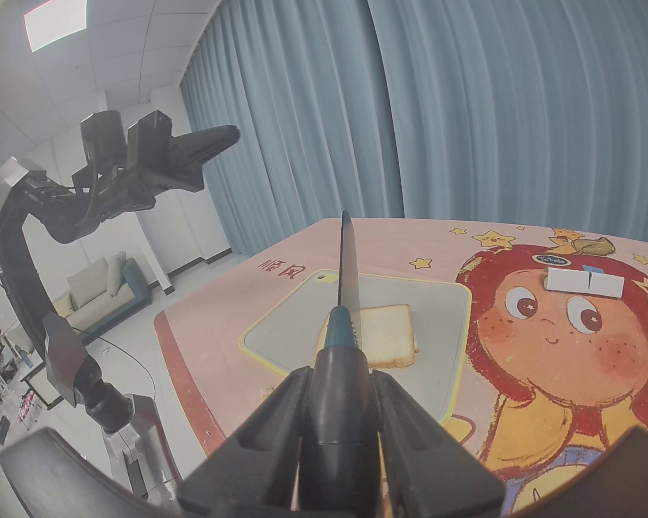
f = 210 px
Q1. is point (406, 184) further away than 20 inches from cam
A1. yes

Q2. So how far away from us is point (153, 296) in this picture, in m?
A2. Roughly 2.631 meters from the viewpoint.

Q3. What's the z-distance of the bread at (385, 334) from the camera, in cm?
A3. Maybe 20.1 centimeters.

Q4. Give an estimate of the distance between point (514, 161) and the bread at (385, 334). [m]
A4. Around 0.883 meters, point to point.

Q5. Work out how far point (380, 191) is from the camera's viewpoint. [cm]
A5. Looks like 108.3 centimeters.

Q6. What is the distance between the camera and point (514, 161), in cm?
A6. Estimated at 58.2 centimeters.

